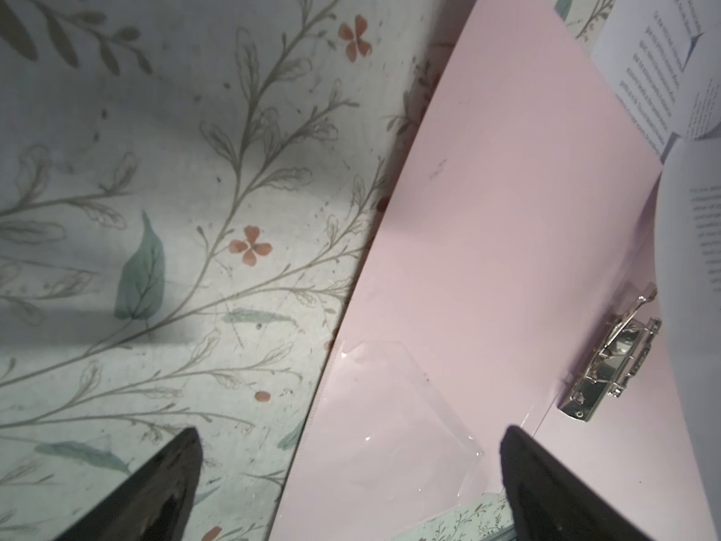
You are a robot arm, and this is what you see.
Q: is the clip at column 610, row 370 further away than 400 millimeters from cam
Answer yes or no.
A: No.
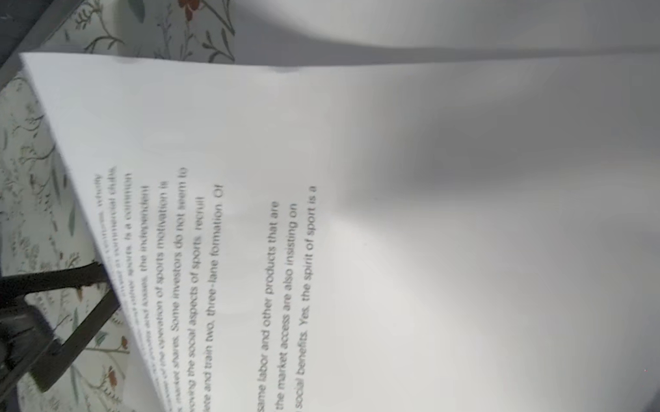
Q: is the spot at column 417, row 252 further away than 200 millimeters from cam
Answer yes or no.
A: No.
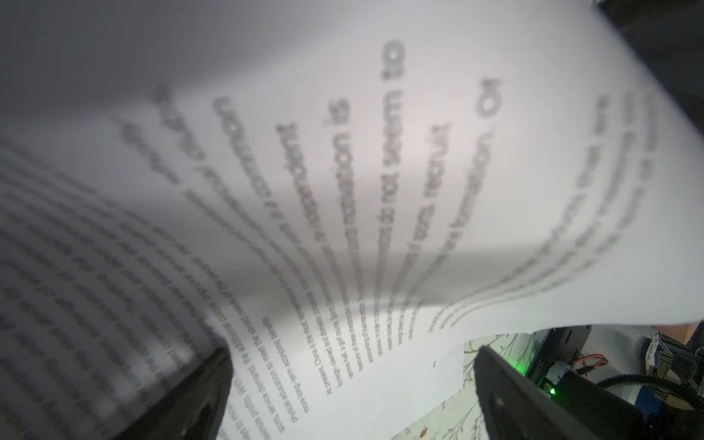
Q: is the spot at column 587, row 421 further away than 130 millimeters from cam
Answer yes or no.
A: Yes.
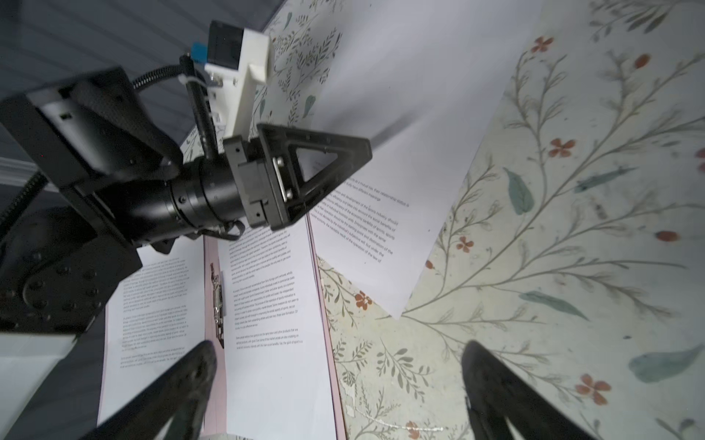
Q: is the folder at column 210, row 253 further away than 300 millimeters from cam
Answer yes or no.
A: Yes.
